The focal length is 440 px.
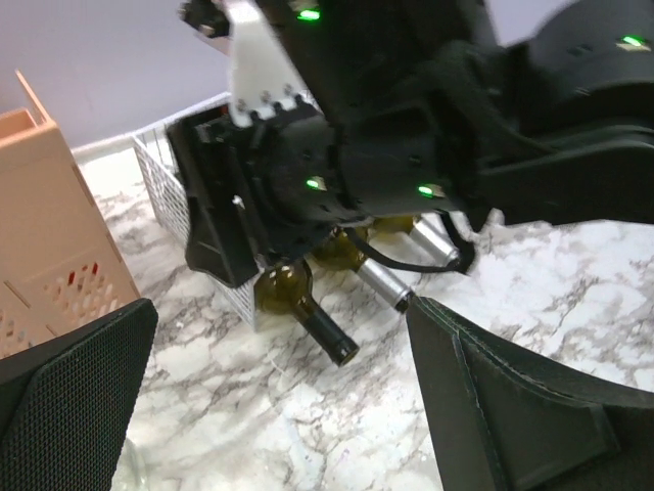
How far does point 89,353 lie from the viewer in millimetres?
98

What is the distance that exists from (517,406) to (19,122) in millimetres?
652

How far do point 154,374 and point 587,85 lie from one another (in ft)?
1.464

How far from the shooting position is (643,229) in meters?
0.646

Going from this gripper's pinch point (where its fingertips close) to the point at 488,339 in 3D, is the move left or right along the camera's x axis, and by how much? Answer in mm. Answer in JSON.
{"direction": "right", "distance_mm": 54}

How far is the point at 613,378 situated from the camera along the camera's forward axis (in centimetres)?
50.5

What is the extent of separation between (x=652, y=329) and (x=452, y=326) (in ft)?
1.864

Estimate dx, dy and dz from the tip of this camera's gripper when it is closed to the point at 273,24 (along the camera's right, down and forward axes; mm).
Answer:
(-4, -99, 9)

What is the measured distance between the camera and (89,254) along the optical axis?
35.5 cm

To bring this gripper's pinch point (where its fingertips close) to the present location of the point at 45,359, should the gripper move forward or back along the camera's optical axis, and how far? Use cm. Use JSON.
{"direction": "back", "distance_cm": 6.3}

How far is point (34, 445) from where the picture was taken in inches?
3.00

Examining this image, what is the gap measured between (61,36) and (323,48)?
52.3 centimetres

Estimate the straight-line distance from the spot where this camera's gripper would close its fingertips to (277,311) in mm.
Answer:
323

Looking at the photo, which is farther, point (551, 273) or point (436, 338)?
point (551, 273)

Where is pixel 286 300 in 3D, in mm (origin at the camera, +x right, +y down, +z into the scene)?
(-42, 57, 456)

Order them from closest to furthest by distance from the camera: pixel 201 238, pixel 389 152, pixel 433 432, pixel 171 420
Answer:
1. pixel 433 432
2. pixel 389 152
3. pixel 201 238
4. pixel 171 420

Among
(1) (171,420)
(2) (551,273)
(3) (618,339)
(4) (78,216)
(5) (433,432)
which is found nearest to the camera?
(5) (433,432)

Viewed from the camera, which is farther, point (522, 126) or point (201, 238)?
point (201, 238)

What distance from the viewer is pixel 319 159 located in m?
0.212

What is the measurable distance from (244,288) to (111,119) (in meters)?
0.380

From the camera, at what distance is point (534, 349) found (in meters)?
0.517

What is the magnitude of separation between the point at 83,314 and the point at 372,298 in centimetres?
31.3

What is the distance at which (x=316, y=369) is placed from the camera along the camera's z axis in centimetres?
47.4

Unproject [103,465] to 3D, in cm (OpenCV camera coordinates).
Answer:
(-5.5, 5.5, 10.5)

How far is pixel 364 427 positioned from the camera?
17.51 inches

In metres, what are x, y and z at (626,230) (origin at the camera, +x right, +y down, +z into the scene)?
(0.420, -0.021, 0.641)

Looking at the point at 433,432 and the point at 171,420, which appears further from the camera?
the point at 171,420
